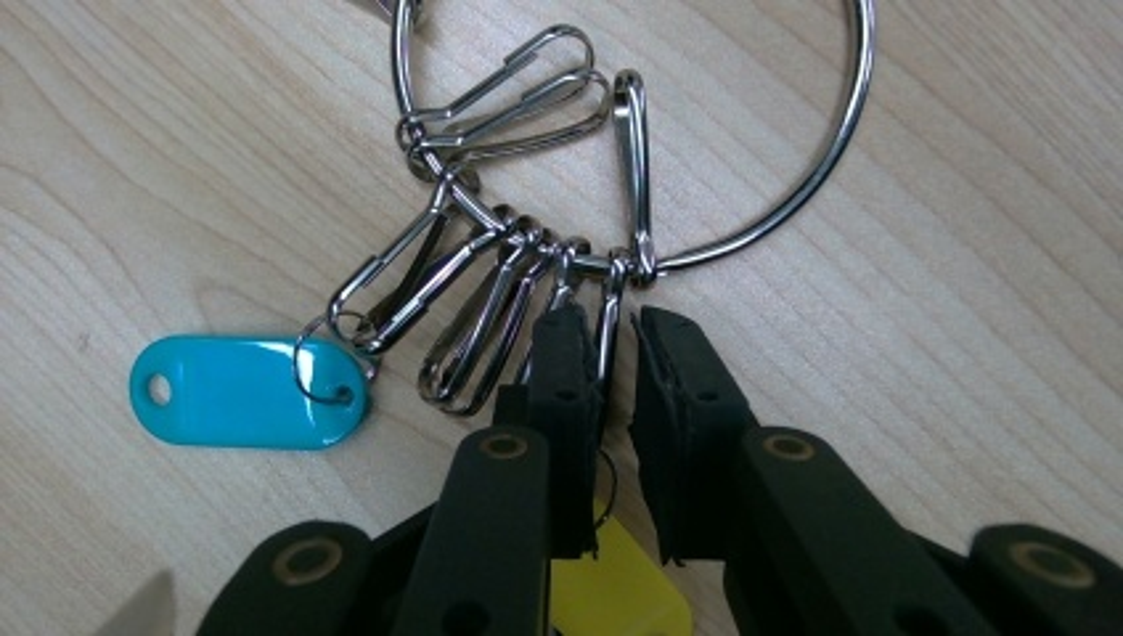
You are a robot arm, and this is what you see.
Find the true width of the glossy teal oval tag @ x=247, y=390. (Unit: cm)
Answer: About 2.1 centimetres across.
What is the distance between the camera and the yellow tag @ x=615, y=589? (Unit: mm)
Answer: The depth is 110 millimetres.
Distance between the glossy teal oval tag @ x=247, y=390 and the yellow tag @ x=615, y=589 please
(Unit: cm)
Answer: Approximately 7.9 centimetres.
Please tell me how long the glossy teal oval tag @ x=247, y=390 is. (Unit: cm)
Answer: It's 4.6 centimetres long.
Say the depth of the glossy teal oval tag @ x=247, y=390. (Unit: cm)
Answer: 10.7 centimetres, roughly.
